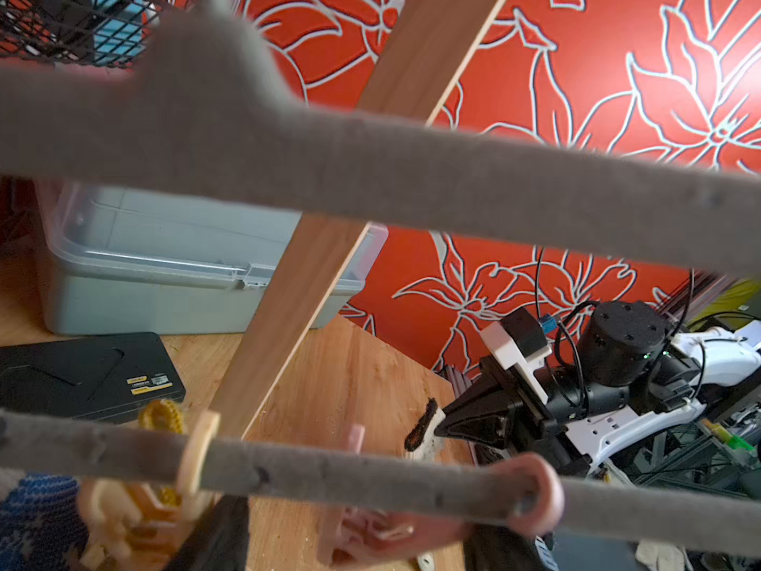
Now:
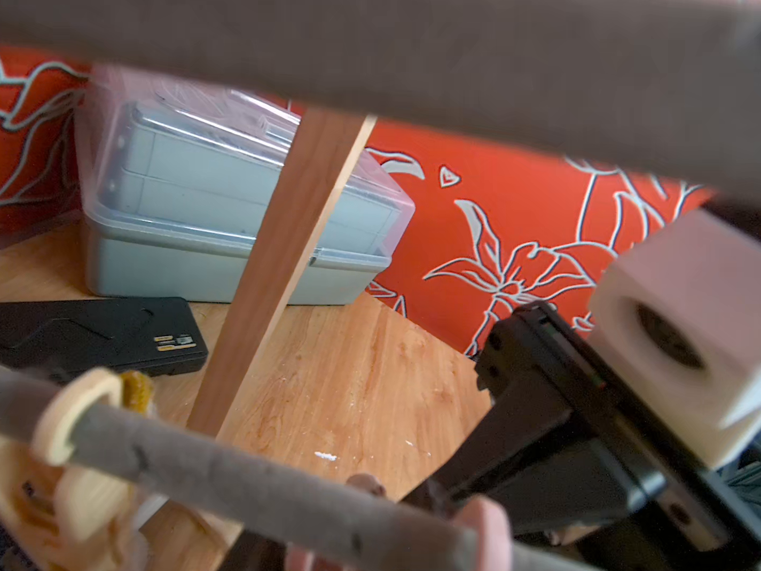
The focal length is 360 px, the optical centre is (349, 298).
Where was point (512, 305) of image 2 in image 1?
[475, 322]
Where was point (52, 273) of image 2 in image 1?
[3, 312]
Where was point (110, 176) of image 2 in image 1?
[78, 209]
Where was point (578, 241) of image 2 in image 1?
[534, 261]
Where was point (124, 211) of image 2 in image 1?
[93, 246]
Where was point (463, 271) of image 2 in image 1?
[430, 290]
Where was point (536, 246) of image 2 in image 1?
[497, 266]
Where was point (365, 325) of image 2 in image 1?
[339, 348]
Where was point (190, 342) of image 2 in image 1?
[166, 382]
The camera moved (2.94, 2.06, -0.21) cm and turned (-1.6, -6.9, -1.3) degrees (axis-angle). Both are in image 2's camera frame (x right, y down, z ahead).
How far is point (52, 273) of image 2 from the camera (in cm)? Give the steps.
In image 1: (3, 312)
Lens distortion: small
Without the rotation = (3, 312) rotated by (1.6, 6.9, 1.3) degrees = (78, 294)
Disparity in x = 78 − 52 = 26 px
Pixels from centre = 78 − 349 = -271 px
Depth = (focal length × move right − pixels from centre × move ahead) ÷ disparity = (360 × 2.94 − (-271) × (-0.21)) ÷ 26 = (1058.4 − 56.91) ÷ 26 = 1001.49 ÷ 26 = 38.5 cm
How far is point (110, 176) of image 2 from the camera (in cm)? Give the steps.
In image 1: (78, 209)
Lens distortion: small
Without the rotation = (78, 209) rotated by (1.6, 6.9, 1.3) degrees = (141, 200)
Disparity in x = 141 − 110 = 31 px
Pixels from centre = 141 − 349 = -208 px
Depth = (focal length × move right − pixels from centre × move ahead) ÷ disparity = (360 × 2.94 − (-208) × (-0.21)) ÷ 31 = (1058.4 − 43.68) ÷ 31 = 1014.72 ÷ 31 = 32.7 cm
